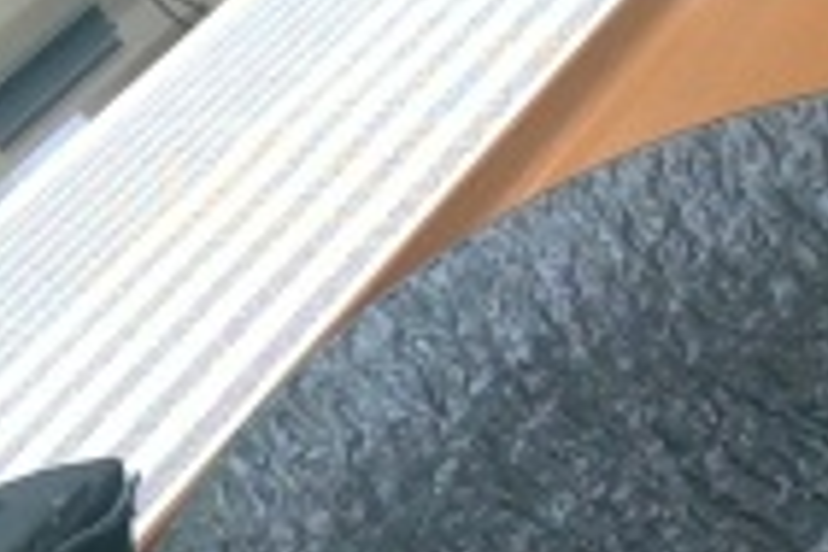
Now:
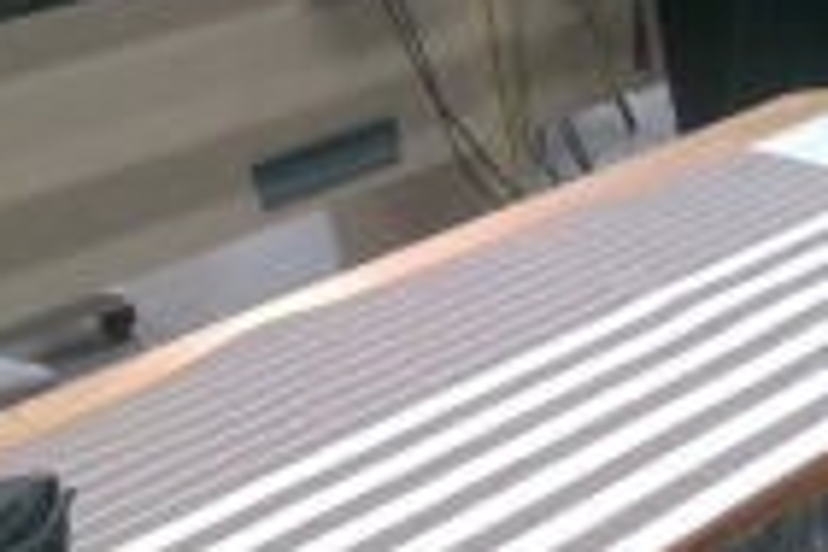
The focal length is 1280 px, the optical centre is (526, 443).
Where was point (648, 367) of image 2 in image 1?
[241, 223]
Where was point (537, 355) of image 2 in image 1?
[135, 252]
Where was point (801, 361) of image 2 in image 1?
[386, 159]
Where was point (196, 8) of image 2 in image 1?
out of view
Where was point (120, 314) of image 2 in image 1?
out of view
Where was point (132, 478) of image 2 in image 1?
out of view
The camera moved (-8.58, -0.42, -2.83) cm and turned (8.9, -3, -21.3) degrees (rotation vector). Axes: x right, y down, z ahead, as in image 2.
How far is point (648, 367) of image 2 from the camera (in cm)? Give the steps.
Match in image 1: (241, 223)
Lens distortion: small
Without the rotation = (241, 223) rotated by (-8.9, 3, 21.3) degrees = (374, 347)
Disparity in x = 374 − 648 = -274 px
Pixels from centre = 374 − 526 = -152 px
Depth = (focal length × move right − pixels from centre × move ahead) / disparity = (1280 × (-8.58) − (-152) × (-2.83)) / (-274) = (-10982.4 − 430.16) / (-274) = -11412.56 / (-274) = 41.7 cm
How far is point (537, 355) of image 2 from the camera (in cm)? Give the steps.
Match in image 1: (135, 252)
Lens distortion: small
Without the rotation = (135, 252) rotated by (-8.9, 3, 21.3) degrees = (269, 337)
Disparity in x = 269 − 537 = -268 px
Pixels from centre = 269 − 526 = -257 px
Depth = (focal length × move right − pixels from centre × move ahead) / disparity = (1280 × (-8.58) − (-257) × (-2.83)) / (-268) = (-10982.4 − 727.31) / (-268) = -11709.71 / (-268) = 43.7 cm
